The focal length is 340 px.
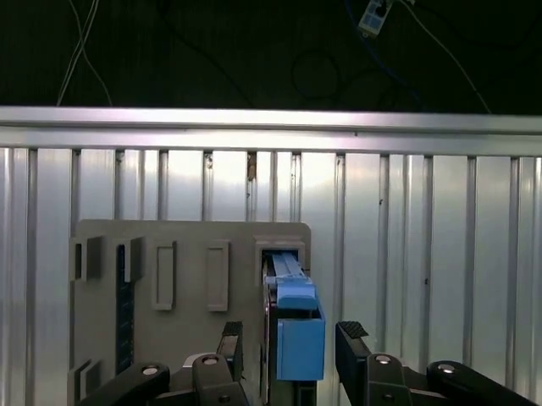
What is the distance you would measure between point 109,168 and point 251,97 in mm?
884

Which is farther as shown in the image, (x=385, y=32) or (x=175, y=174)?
(x=385, y=32)

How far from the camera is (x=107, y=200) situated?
0.992 ft

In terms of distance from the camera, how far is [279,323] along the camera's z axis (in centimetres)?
14.4

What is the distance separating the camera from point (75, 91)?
3.692ft

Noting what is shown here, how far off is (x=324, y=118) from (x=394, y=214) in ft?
0.348

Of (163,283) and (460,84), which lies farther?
(460,84)

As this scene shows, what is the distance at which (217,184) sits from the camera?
11.90 inches

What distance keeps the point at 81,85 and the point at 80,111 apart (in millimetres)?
1000

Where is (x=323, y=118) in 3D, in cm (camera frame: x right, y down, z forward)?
(4.9, -7.9, 30.0)

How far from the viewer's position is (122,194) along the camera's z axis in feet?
0.998

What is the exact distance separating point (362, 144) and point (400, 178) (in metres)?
0.046

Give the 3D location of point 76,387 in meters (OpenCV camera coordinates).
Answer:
(-0.158, 0.149, 0.273)

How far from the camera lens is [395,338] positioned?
0.302 m

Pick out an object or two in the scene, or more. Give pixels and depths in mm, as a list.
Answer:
- disk (298, 342): 143 mm
- ribbed metal table (423, 255): 305 mm

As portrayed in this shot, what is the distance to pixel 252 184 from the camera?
308mm

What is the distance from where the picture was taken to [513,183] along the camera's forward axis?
303mm
